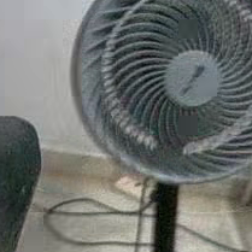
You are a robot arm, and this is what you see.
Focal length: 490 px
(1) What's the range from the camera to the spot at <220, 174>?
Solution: 55.7 cm.
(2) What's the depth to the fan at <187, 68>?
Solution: 52.4 cm.
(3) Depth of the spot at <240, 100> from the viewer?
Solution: 54.6 cm.
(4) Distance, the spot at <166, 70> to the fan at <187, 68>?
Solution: 2.2 cm.
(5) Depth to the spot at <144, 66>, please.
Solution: 53.5 cm.
